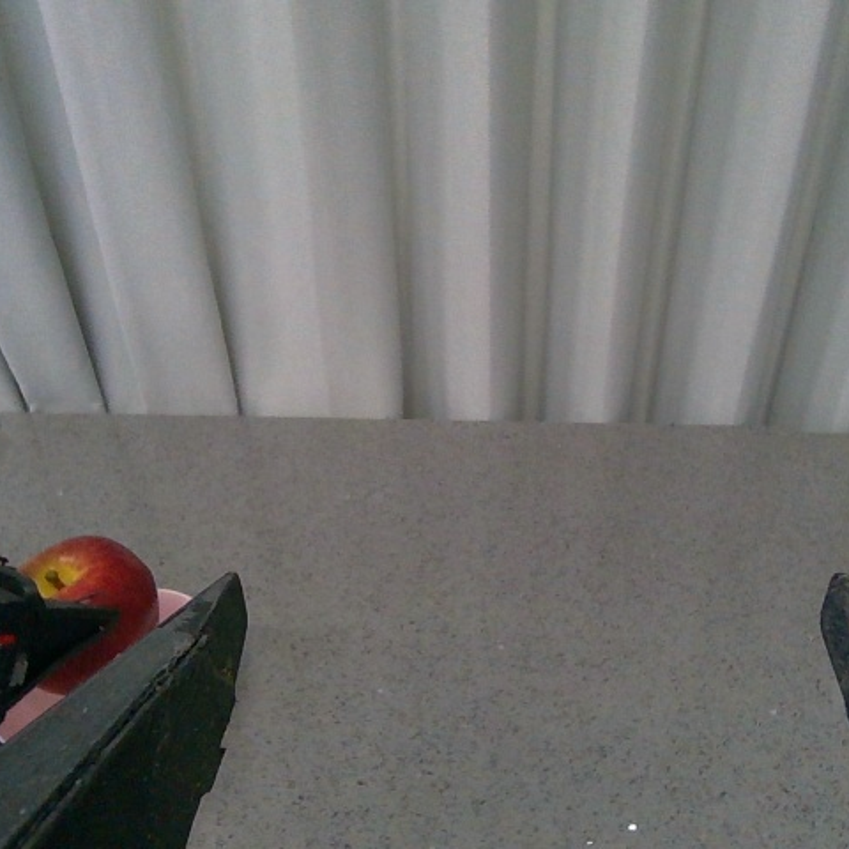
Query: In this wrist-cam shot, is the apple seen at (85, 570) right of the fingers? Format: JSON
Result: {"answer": false}
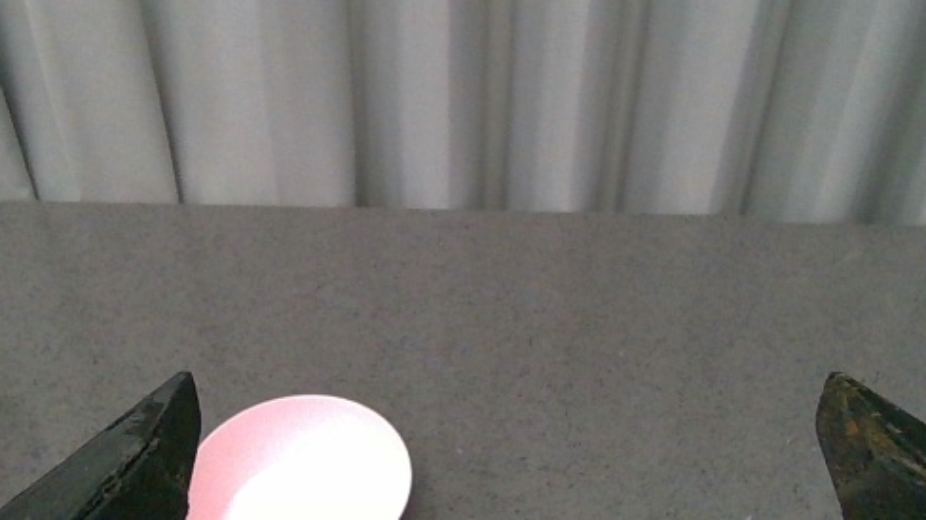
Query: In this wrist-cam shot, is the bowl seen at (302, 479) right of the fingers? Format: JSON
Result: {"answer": false}
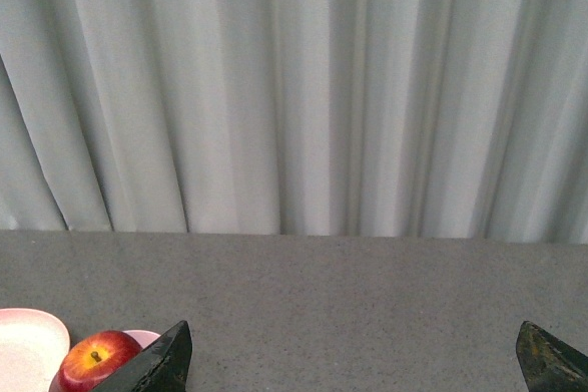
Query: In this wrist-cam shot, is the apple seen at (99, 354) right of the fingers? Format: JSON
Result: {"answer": false}
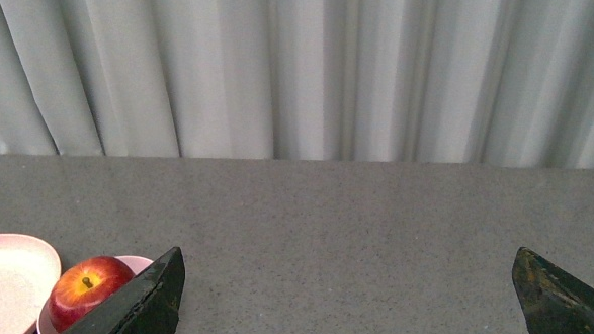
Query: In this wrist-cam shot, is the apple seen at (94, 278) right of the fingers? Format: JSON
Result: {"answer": false}
